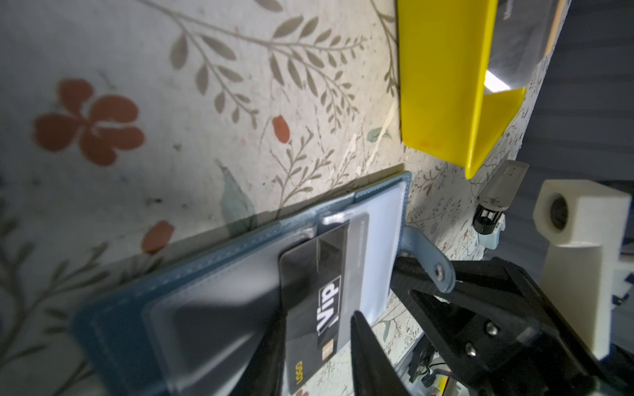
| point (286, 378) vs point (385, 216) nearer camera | point (286, 378) |
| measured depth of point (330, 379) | 166 millimeters |
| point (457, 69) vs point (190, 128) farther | point (457, 69) |
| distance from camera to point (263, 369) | 66 millimeters |
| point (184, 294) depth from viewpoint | 65 millimeters |
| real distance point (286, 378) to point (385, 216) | 92 millimeters |
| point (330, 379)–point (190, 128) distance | 185 millimeters |
